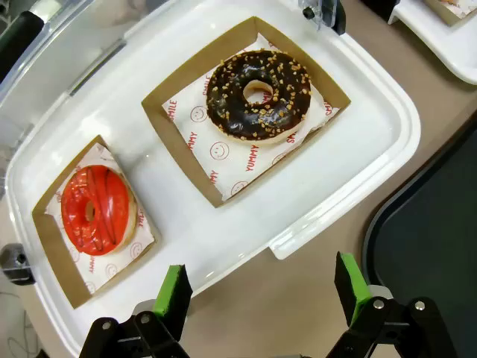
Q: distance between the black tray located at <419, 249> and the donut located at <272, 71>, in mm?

210

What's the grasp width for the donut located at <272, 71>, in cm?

9.0

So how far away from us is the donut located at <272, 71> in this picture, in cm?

22.0

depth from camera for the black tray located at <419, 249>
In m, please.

0.205

